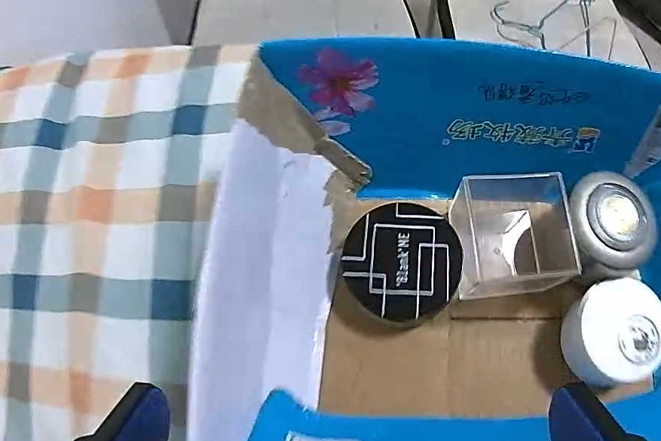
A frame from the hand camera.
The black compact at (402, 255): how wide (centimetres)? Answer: 7.4 centimetres
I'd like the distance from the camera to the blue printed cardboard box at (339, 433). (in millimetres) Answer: 259 millimetres
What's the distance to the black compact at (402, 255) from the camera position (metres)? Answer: 0.280 metres
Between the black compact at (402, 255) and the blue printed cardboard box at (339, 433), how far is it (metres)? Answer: 0.113 metres
